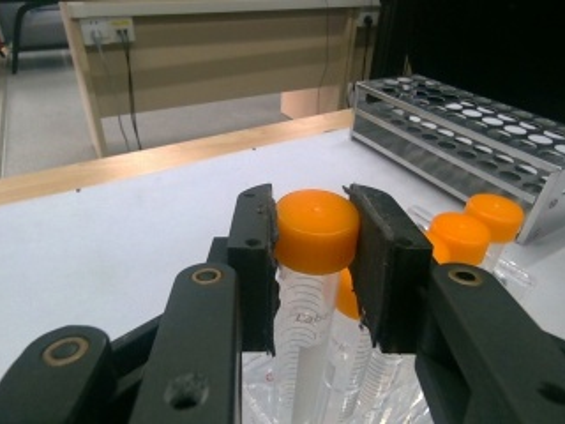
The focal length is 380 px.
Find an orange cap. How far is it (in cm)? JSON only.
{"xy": [491, 207], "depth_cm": 15.0}
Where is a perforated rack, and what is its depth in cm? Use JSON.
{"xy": [475, 145], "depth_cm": 35.1}
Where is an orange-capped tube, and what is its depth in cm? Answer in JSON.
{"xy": [463, 234], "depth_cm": 13.6}
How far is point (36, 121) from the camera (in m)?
2.365
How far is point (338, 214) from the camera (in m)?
0.101
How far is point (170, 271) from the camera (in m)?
0.290
